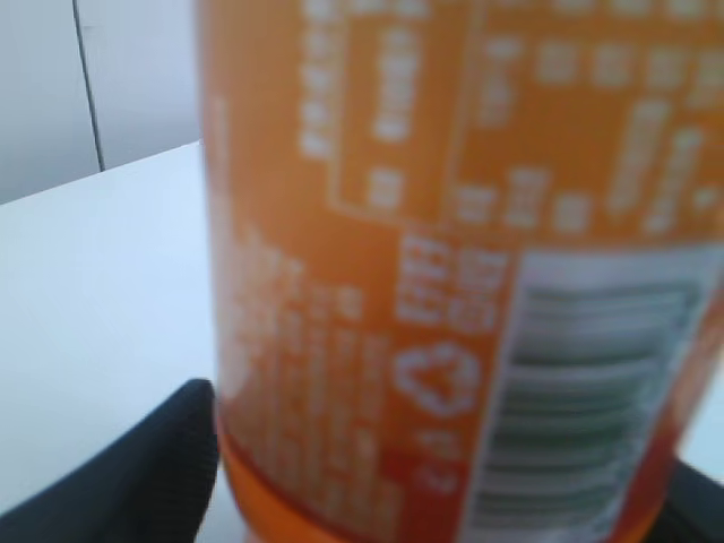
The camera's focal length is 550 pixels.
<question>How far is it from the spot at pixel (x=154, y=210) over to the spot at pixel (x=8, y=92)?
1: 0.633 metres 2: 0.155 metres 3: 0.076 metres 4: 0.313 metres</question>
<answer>2</answer>
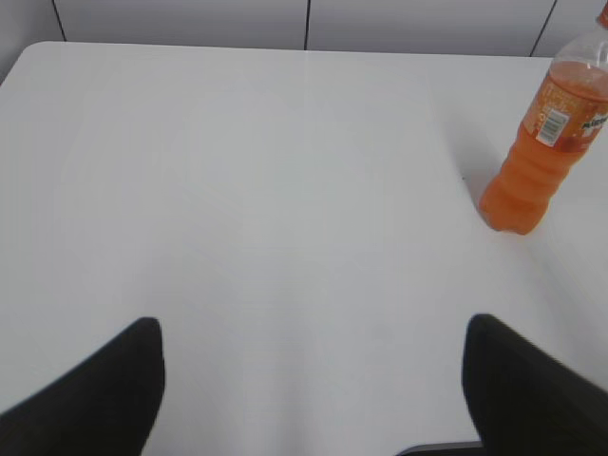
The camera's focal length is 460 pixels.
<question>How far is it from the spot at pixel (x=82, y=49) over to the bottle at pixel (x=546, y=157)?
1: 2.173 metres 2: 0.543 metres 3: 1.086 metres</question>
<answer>2</answer>
